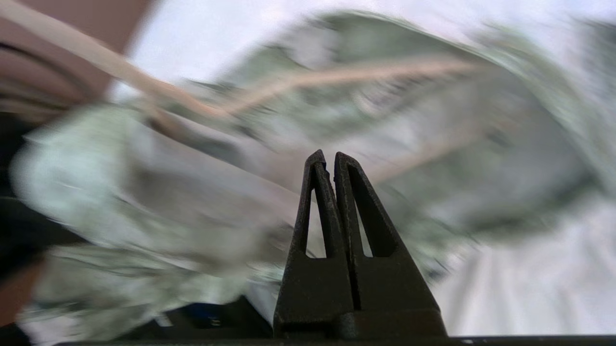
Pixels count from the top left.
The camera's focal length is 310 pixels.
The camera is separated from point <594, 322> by 339 millimetres.
